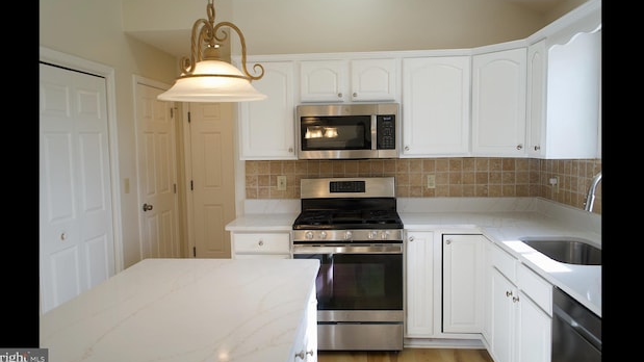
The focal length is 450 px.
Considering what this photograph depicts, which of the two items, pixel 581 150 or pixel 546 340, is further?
pixel 581 150

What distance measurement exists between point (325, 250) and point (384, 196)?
0.71 meters

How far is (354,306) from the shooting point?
2.98 m

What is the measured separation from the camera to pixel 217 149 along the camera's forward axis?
4.50 meters

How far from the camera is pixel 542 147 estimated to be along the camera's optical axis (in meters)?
2.60

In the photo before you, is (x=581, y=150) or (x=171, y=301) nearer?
(x=171, y=301)

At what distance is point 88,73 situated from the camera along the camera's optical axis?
3.02 m

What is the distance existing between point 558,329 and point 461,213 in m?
1.64

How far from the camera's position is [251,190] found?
11.6 feet

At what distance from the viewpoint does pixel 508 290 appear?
95.4 inches

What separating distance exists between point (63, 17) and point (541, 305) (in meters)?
3.04

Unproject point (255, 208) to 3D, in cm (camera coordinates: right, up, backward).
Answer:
(-52, -21, -354)

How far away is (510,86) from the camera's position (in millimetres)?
2905

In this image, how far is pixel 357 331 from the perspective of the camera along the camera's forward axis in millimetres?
2989

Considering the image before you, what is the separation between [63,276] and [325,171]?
1.89 m

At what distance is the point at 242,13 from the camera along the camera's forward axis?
347 cm

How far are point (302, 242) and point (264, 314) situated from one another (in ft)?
5.16

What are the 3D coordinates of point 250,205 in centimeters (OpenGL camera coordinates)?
(-56, -19, -354)

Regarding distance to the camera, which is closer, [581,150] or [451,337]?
[581,150]

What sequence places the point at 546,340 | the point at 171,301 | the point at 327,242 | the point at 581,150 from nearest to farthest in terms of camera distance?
the point at 171,301, the point at 546,340, the point at 581,150, the point at 327,242

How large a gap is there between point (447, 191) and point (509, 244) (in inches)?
43.9

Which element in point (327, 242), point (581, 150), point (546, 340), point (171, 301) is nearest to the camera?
point (171, 301)

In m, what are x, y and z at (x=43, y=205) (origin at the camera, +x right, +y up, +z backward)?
(-1.63, -0.14, -2.65)
